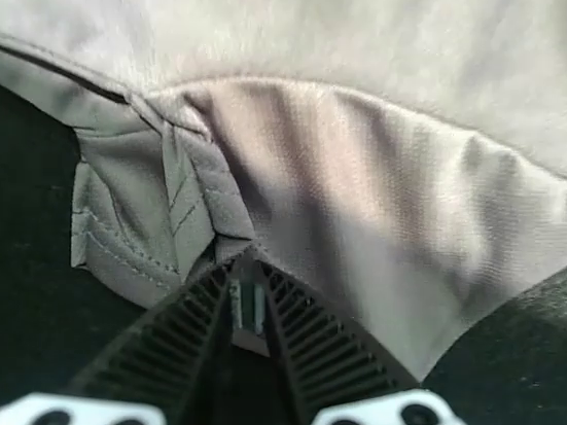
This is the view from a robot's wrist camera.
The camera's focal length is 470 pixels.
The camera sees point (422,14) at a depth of 13.5 cm.
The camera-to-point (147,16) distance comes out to 13.2 cm.
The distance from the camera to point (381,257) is 15.3 cm.
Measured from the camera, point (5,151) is 14.7 cm away.
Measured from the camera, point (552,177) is 14.0 cm away.
